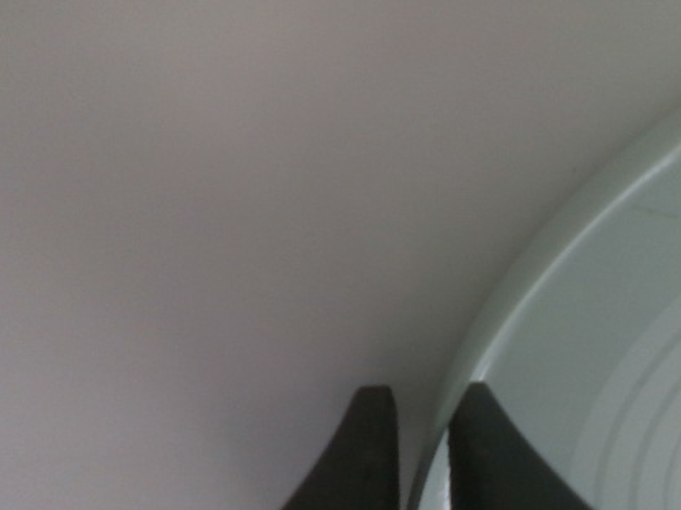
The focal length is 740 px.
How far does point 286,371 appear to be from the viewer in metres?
0.124

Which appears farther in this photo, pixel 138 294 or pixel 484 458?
pixel 138 294

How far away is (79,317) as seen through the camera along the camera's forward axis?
0.120m

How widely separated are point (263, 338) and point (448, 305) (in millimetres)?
31

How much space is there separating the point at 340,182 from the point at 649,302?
52mm

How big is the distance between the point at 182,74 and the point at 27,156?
2.5 centimetres

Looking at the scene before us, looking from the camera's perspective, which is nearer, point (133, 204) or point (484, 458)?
point (484, 458)

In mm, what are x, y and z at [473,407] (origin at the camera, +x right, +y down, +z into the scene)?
(19, 22, 105)

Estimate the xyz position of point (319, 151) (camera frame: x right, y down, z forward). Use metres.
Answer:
(-0.003, -0.016, 0.113)

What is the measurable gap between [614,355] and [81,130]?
0.088 metres

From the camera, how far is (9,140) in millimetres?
110

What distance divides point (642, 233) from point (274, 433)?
6.9cm

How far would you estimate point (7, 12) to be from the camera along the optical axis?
0.104 m

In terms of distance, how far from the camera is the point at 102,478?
0.130m

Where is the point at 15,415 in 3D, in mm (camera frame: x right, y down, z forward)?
(-52, 26, 125)

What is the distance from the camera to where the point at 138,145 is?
111 mm

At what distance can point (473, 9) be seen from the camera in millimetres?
105

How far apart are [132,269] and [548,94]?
0.225 feet

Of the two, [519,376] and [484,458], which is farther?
[519,376]

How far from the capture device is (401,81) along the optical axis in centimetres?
10.9

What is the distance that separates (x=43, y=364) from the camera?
12.2cm
